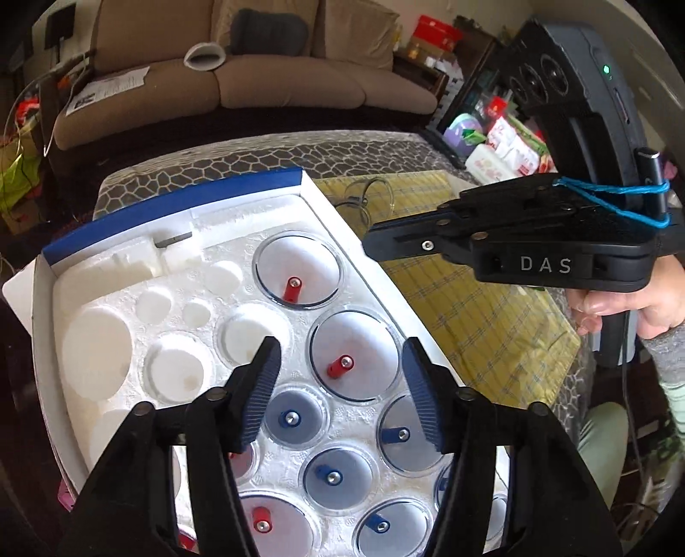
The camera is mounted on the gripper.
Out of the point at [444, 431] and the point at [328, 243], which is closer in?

the point at [444, 431]

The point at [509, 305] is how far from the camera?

39.4cm

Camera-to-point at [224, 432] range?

6.4cm

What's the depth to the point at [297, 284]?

20.2cm

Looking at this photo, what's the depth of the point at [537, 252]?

7.0cm

